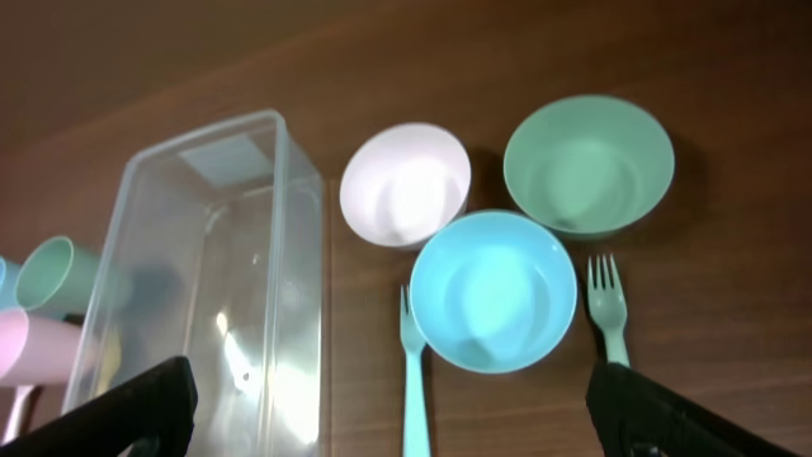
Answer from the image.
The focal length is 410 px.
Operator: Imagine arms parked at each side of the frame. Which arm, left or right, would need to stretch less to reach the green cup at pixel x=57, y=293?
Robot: left
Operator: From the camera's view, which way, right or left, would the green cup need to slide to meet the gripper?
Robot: right
